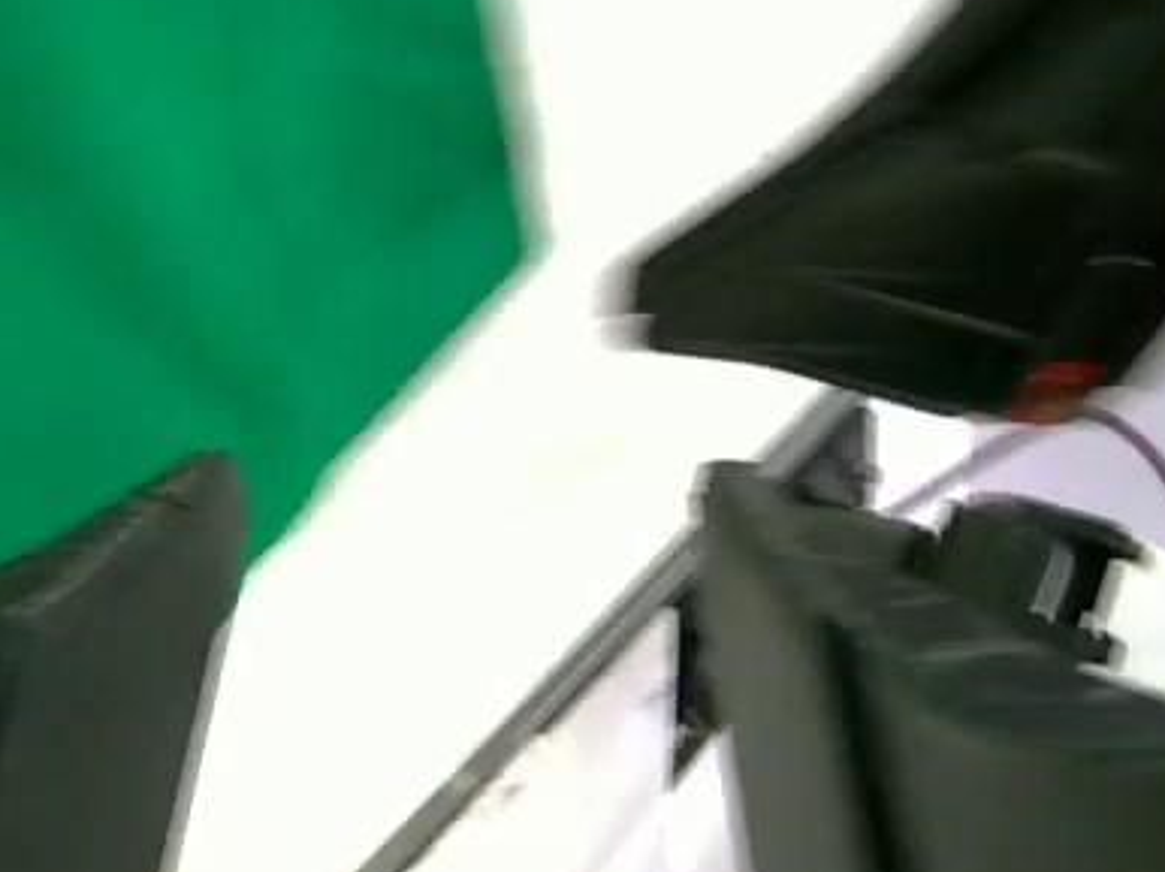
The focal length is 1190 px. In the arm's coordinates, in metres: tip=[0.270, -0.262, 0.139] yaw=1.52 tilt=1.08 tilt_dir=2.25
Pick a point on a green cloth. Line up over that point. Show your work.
Green cloth: at (34, 149)
Where the gripper would land: (16, 362)
Offset right in the image ≈ 0.007 m
Offset up in the image ≈ 0.036 m
Image right, in the arm's axes = (cos(yaw), sin(yaw)) = (cos(1.52), sin(1.52)) = (0.051, 0.999)
Image up, in the arm's axes = (-sin(yaw), cos(yaw)) = (-0.999, 0.051)
Move = offset right × image right + offset up × image up = 0.007 × (0.051, 0.999) + 0.036 × (-0.999, 0.051) = (-0.036, 0.009) m
New position = tip + move = (0.270, -0.262) + (-0.036, 0.009) = (0.234, -0.253) m
Distance to move = √((-0.036)² + 0.009²) = 0.037 m
Lined up to begin with (within 0.02 m)? 0.037 ≥ 0.02, so no
